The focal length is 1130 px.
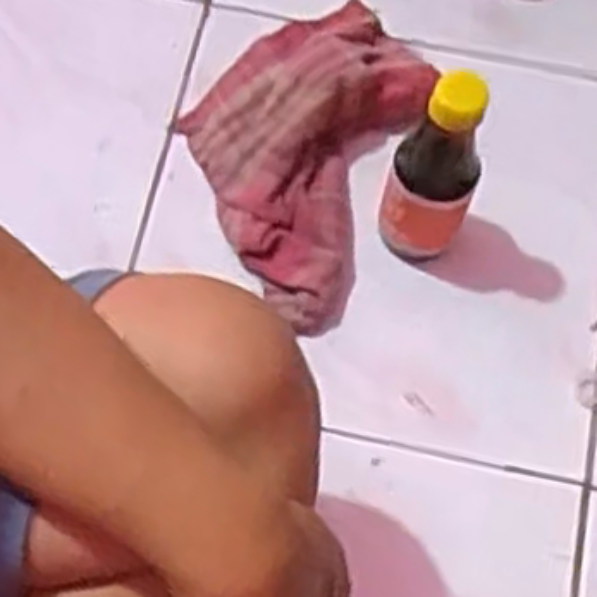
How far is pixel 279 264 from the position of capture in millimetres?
723

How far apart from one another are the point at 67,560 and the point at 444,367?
13.16 inches

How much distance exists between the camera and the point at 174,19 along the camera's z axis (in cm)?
85.8

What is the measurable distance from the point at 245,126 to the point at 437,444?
0.828ft

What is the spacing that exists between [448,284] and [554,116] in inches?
6.45

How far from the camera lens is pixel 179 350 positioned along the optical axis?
473mm

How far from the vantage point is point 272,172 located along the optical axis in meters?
0.745

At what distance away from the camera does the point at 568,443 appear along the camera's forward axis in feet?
2.298

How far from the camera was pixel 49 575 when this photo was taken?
17.65 inches

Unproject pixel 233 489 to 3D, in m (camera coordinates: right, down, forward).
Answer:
(-0.024, 0.070, 0.409)

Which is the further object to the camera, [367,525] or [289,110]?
[289,110]

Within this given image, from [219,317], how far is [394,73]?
0.348m

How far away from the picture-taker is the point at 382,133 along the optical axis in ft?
2.602

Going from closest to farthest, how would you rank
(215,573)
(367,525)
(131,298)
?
1. (215,573)
2. (131,298)
3. (367,525)

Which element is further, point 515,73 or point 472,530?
point 515,73

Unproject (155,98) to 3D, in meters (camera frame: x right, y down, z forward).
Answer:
(-0.104, -0.143, 0.828)

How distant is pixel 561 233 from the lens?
2.545 ft

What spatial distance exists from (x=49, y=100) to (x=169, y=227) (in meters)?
0.162

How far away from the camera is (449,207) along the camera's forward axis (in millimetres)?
696

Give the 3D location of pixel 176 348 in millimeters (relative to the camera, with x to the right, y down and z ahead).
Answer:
(-52, 21, 475)

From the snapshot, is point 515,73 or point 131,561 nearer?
point 131,561

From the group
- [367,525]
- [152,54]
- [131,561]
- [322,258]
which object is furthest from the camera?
[152,54]

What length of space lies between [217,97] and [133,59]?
0.085 metres
